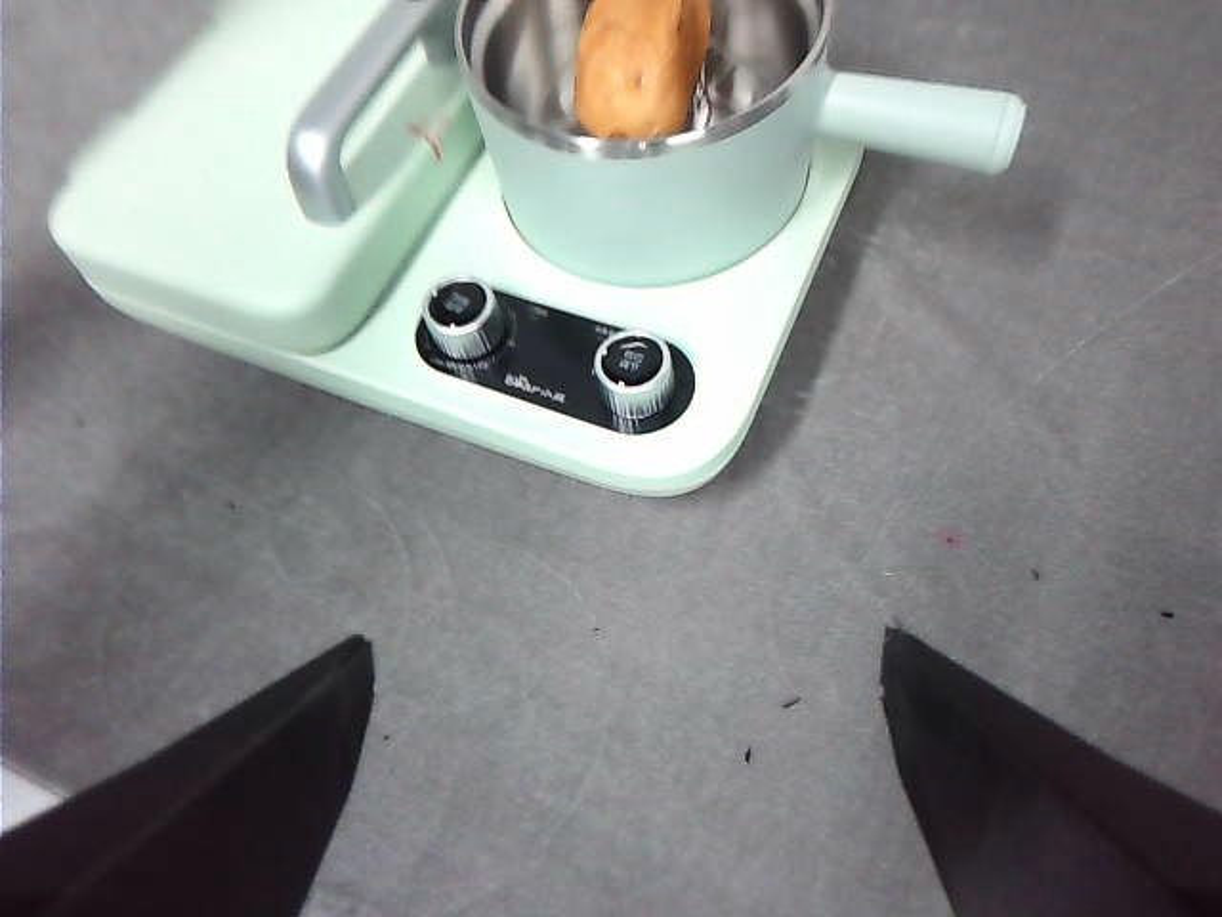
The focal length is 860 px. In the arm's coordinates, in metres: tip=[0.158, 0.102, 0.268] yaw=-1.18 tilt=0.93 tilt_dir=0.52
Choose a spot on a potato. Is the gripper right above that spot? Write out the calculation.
Potato: at (642, 48)
Where the gripper would land: (731, 870)
Gap right in the picture ≈ -0.012 m
Gap up in the picture ≈ 0.294 m
Picture right, in the arm's axes = (cos(yaw), sin(yaw)) = (cos(-1.18), sin(-1.18)) = (0.381, -0.925)
Picture up, in the arm's axes = (-sin(yaw), cos(yaw)) = (0.925, 0.381)
Move = gap right · picture right + gap up · picture up = -0.012 · (0.381, -0.925) + 0.294 · (0.925, 0.381) = (0.267, 0.123) m
New position = tip + move = (0.158, 0.102) + (0.267, 0.123) = (0.425, 0.225) m
Distance to move = √(0.267² + 0.123²) = 0.294 m
Lined up (within 0.02 m)? 0.294 ≥ 0.02, so no
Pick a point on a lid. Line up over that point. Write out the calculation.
Lid: at (176, 214)
Where the gripper would land: (731, 870)
Gap right in the picture ≈ -0.238 m
Gap up in the picture ≈ 0.268 m
Picture right, in the arm's axes = (cos(yaw), sin(yaw)) = (cos(-1.18), sin(-1.18)) = (0.381, -0.925)
Picture up, in the arm's axes = (-sin(yaw), cos(yaw)) = (0.925, 0.381)
Move = gap right · picture right + gap up · picture up = -0.238 · (0.381, -0.925) + 0.268 · (0.925, 0.381) = (0.157, 0.322) m
New position = tip + move = (0.158, 0.102) + (0.157, 0.322) = (0.315, 0.424) m
Distance to move = √(0.157² + 0.322²) = 0.358 m
Already lined up (within 0.02 m)? 0.358 ≥ 0.02, so no
